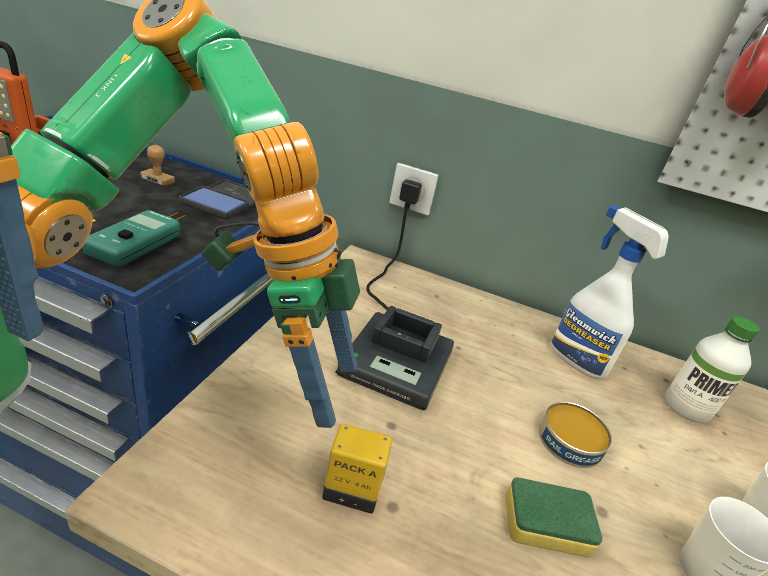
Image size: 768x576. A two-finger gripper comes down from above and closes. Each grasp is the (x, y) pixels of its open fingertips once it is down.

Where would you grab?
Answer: [[319, 461], [395, 464]]

